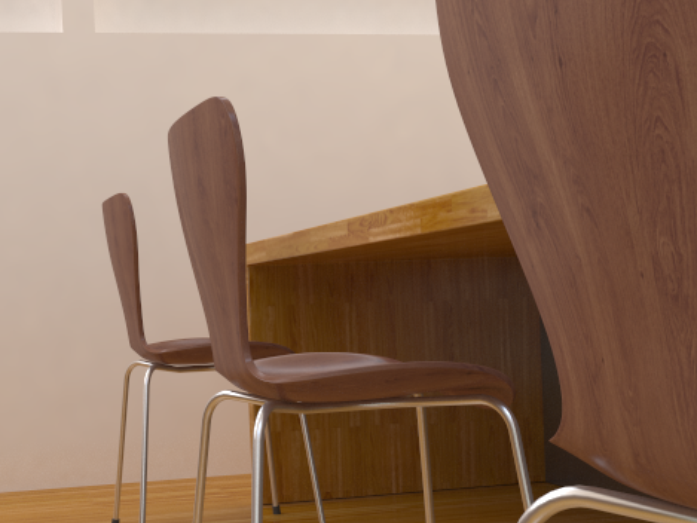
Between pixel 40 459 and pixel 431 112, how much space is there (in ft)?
4.79

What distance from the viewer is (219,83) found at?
3627 mm

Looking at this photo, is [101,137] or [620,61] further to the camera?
[101,137]

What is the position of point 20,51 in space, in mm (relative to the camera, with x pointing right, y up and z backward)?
(-864, 551, -3477)

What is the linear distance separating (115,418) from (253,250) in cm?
82

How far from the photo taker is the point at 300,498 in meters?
3.05

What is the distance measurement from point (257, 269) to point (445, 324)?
18.8 inches

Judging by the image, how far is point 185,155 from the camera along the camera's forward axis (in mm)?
1515

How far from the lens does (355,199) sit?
373 centimetres

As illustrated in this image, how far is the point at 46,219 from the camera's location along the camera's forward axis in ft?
11.4

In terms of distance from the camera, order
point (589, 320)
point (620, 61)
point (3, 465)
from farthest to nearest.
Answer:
point (3, 465)
point (589, 320)
point (620, 61)

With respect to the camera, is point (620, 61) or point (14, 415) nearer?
point (620, 61)

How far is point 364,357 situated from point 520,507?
1.22 m

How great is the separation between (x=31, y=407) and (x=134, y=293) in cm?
109

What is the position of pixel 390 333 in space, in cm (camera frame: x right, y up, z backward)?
(10, -17, -313)

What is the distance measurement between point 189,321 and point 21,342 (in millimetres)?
453

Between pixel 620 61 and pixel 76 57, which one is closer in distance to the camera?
pixel 620 61

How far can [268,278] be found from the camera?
10.0 ft

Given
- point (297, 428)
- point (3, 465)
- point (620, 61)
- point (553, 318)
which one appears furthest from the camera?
point (3, 465)

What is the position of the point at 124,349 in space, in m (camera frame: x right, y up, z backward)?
(-0.61, -0.24, -3.52)

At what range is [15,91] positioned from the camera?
3469mm

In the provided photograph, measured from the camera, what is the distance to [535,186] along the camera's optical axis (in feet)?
2.21

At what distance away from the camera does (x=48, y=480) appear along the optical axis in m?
3.45
